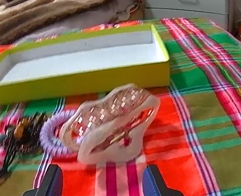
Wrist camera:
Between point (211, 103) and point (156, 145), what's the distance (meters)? 0.086 m
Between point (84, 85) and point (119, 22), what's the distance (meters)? 0.736 m
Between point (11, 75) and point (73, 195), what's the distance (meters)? 0.272 m
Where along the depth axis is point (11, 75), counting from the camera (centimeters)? 35.8 cm
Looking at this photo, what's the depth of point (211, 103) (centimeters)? 23.8 cm
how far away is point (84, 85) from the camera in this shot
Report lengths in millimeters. 275 mm
